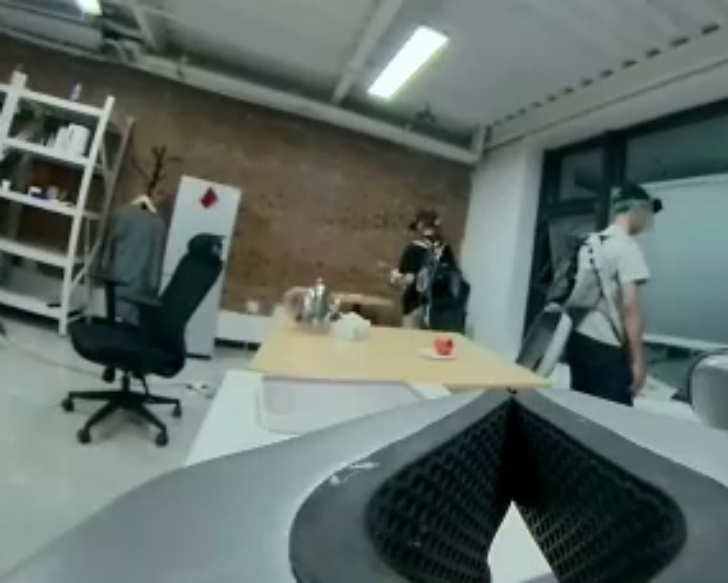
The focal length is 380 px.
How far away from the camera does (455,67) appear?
291.0 cm

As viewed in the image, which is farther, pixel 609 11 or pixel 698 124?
pixel 698 124

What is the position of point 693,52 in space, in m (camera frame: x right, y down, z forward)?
(2.036, -1.497, 1.537)

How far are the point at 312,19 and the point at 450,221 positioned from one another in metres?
2.762

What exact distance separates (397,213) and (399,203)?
0.123m

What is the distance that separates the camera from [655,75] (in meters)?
1.863

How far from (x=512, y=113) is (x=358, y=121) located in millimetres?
1647

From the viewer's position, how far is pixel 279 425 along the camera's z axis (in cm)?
76.9

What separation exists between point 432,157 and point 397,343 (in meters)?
3.279

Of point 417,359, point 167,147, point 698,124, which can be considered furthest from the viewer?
point 167,147

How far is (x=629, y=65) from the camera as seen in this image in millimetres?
2073

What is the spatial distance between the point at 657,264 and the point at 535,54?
192.2cm

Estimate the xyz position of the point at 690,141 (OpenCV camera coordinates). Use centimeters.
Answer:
(239.5, -105.2, 203.3)

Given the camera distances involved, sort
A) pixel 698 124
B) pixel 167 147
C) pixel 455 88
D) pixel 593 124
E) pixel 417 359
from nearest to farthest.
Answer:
pixel 417 359, pixel 698 124, pixel 593 124, pixel 455 88, pixel 167 147

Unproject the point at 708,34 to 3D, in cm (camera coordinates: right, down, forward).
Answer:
(207.9, -157.7, 140.3)

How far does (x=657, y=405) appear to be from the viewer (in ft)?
6.691

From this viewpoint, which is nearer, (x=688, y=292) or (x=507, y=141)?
(x=688, y=292)

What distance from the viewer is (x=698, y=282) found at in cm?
198.6

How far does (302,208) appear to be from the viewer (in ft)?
13.707

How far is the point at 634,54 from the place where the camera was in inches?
76.51

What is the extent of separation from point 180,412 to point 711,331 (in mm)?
3350

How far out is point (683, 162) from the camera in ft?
6.951
